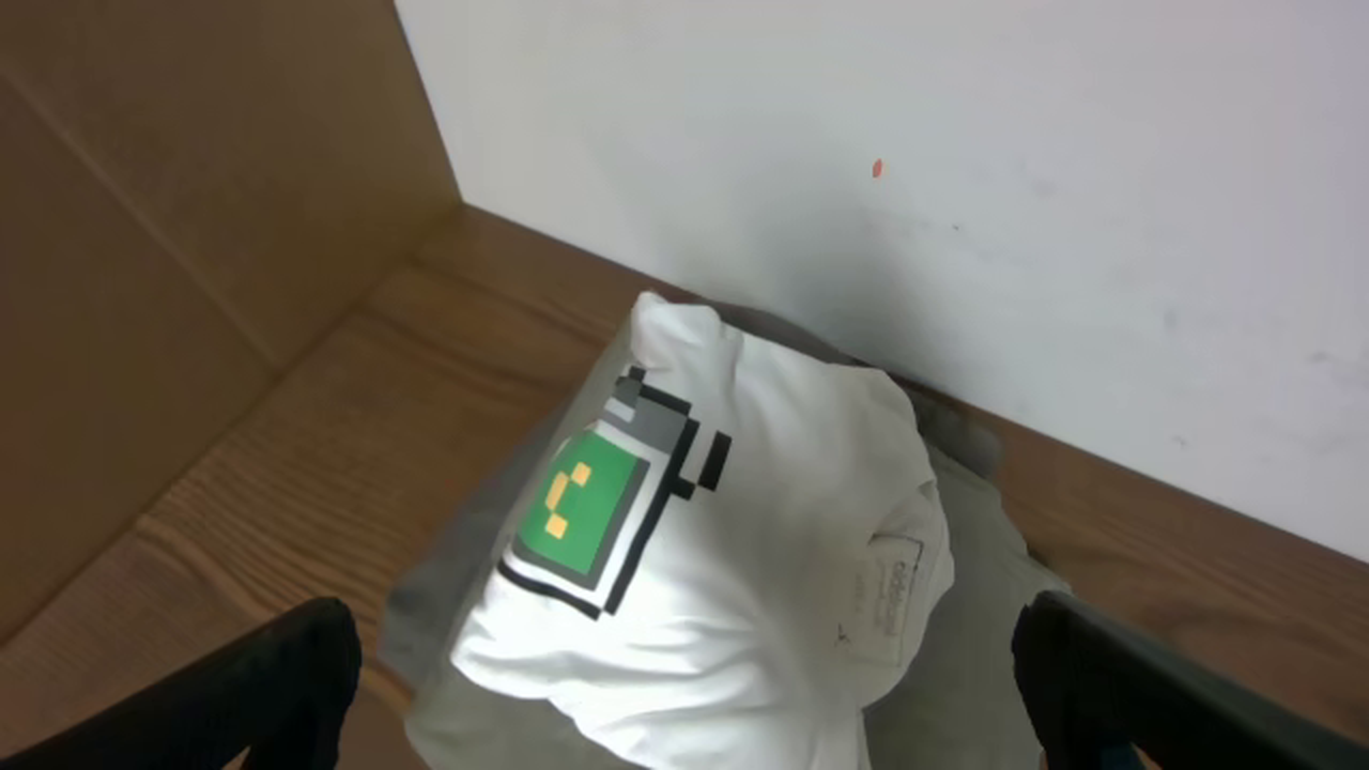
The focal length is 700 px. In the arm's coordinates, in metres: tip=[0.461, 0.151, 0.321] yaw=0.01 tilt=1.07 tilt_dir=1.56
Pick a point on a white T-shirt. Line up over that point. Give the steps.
White T-shirt: pixel (728, 537)
Where the gripper would land: below the picture
Error right in the picture ~ 0.025 m
Error up in the picture ~ 0.097 m
Picture right, in the arm's axes = (cos(yaw), sin(yaw)) = (cos(0.01), sin(0.01)) = (1.000, 0.010)
Picture up, in the arm's axes = (-sin(yaw), cos(yaw)) = (-0.010, 1.000)
Move = error right * picture right + error up * picture up = 0.025 * (1.000, 0.010) + 0.097 * (-0.010, 1.000) = (0.024, 0.097) m
Target = tip + move = (0.461, 0.151) + (0.024, 0.097) = (0.485, 0.248) m
Length of the move = sqrt(0.024**2 + 0.097**2) = 0.100 m
Already lined up (within 0.02 m)? 0.100 >= 0.02, so no
